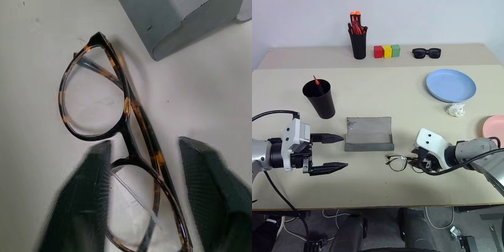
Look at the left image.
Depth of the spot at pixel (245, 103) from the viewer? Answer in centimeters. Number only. 12.2
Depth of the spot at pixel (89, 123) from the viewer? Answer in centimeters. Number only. 12.7
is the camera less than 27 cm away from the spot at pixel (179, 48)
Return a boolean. true
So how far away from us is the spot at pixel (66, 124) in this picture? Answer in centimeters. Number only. 12.7
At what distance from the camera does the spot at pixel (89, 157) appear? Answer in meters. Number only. 0.079
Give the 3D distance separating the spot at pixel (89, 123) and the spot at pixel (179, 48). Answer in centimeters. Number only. 7.2
